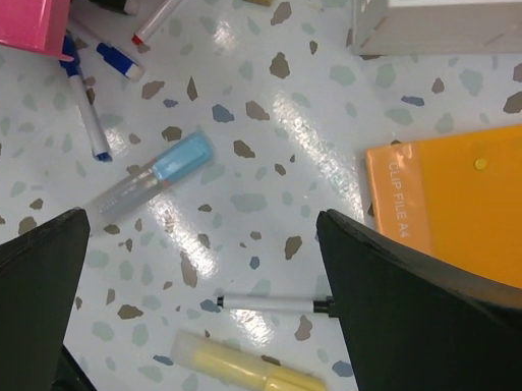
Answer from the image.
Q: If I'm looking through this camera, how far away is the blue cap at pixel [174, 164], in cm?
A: around 29.8 cm
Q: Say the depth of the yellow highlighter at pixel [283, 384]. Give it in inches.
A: around 11.4 in
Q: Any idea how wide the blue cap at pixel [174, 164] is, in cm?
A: around 2.4 cm
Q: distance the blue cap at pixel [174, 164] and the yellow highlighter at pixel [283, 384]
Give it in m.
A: around 0.179 m
